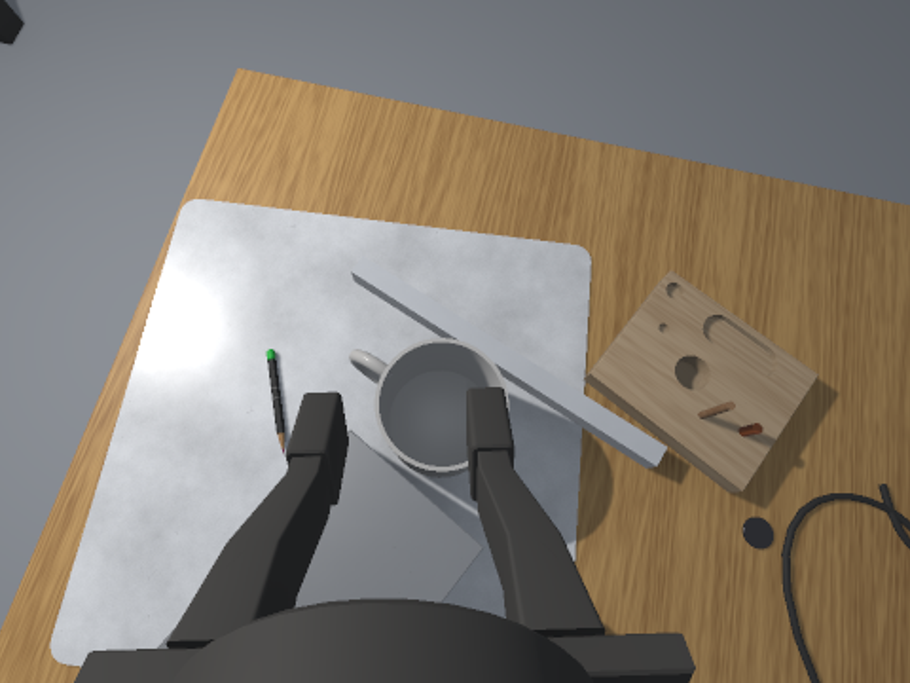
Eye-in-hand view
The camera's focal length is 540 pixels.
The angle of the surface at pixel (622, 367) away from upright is 90°.
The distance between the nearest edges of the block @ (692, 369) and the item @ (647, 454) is 0.01 metres.
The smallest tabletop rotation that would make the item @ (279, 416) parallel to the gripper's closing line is 80°.
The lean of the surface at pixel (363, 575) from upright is 90°.
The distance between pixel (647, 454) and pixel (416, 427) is 0.18 metres.
